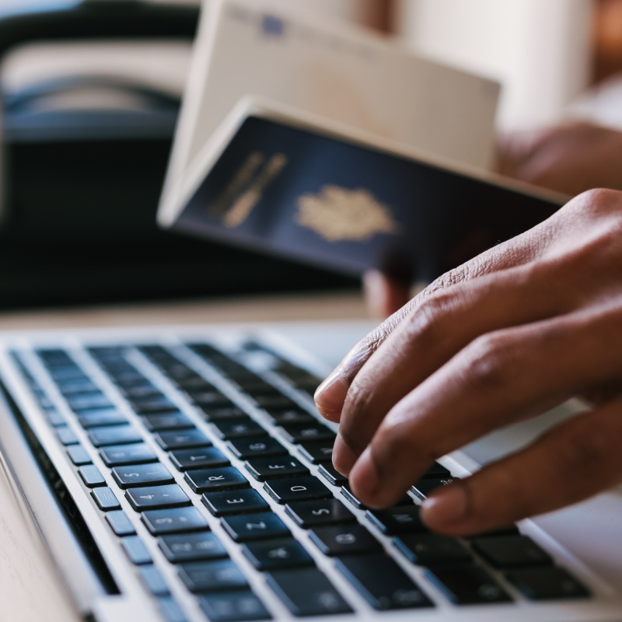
Is the black key @ (382, 582) nearer the camera than the dark blue passport cover @ (351, 204), or is it the reverse? Answer in a sentence. The nearer one is the black key.
How far from the camera would you say the number key @ (141, 475) is? Tell me briefly. 27.2 centimeters, roughly.
